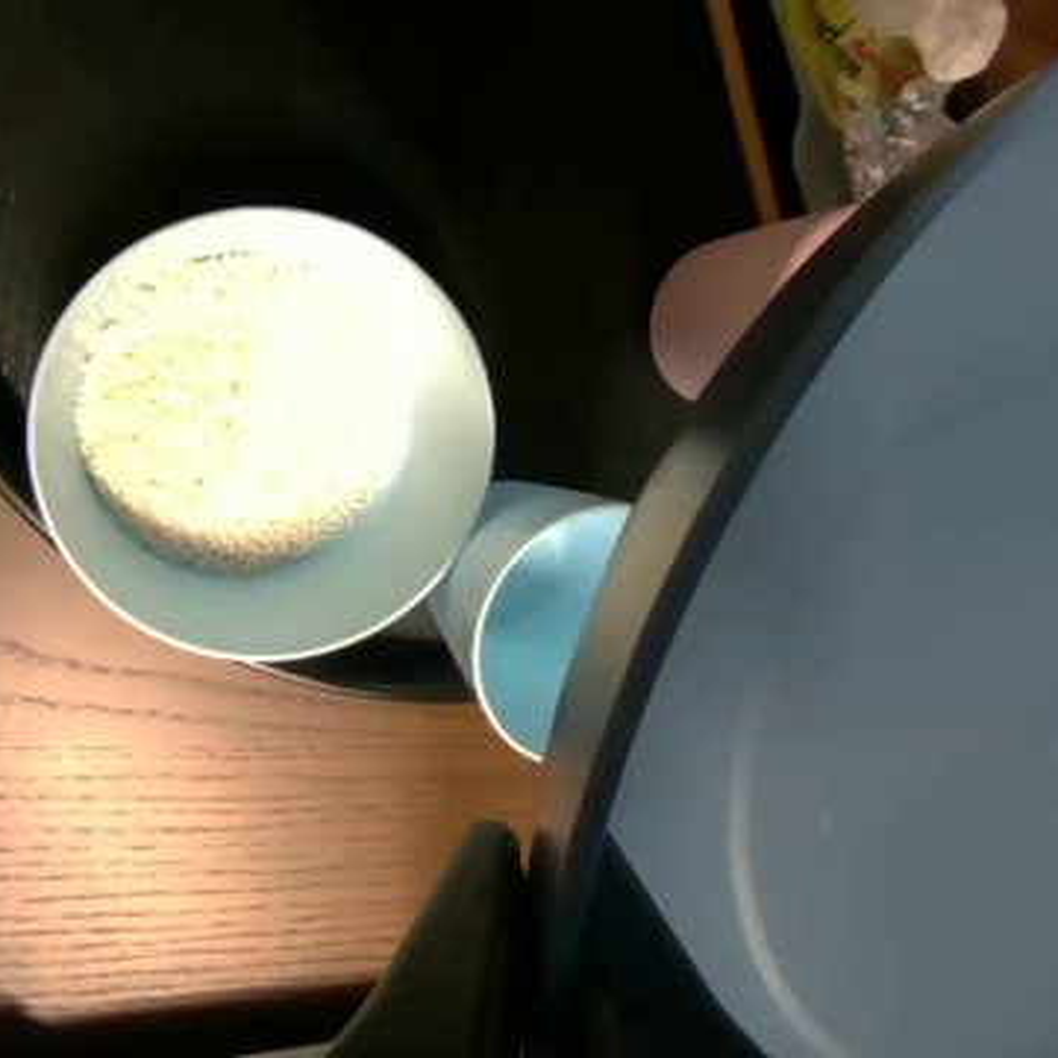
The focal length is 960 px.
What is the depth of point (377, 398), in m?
0.292
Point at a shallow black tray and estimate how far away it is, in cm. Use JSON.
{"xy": [509, 130], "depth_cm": 30.0}
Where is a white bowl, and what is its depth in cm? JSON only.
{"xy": [292, 612], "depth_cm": 28.0}
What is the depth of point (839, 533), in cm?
11.6
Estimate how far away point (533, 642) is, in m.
0.298
